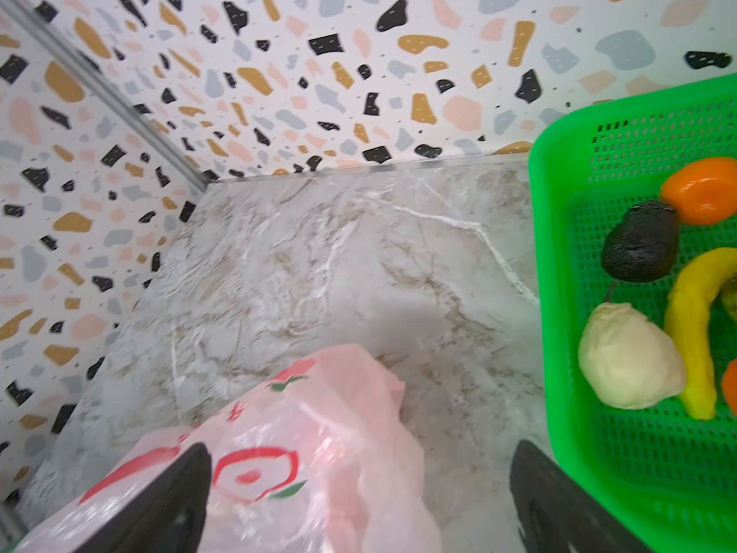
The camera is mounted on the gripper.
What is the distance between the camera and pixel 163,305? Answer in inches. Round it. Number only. 26
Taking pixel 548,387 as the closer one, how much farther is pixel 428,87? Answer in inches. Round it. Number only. 9
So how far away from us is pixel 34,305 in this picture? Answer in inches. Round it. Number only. 24
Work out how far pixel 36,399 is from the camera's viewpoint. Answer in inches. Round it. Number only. 24
